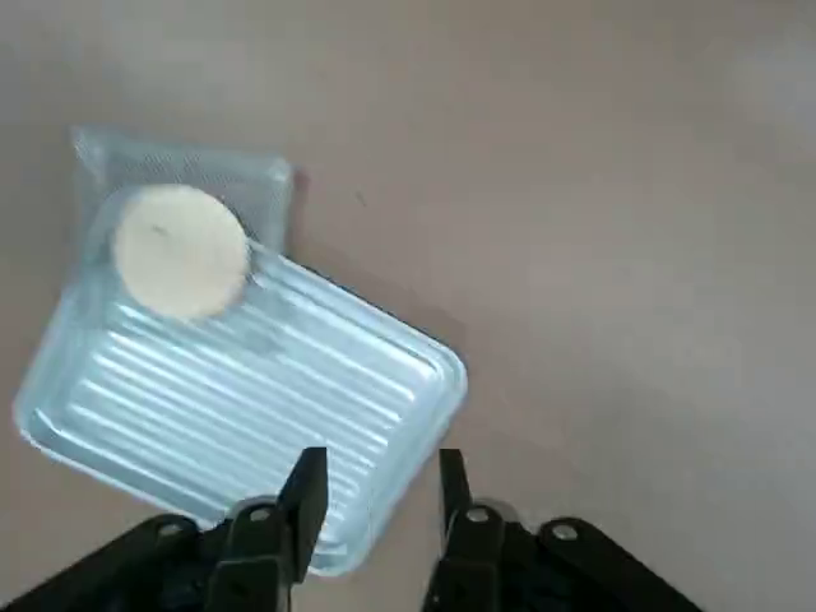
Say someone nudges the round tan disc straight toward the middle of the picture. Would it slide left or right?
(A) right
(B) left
A
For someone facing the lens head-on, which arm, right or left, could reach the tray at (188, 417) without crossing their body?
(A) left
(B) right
B
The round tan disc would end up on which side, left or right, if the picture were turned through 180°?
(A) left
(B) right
B
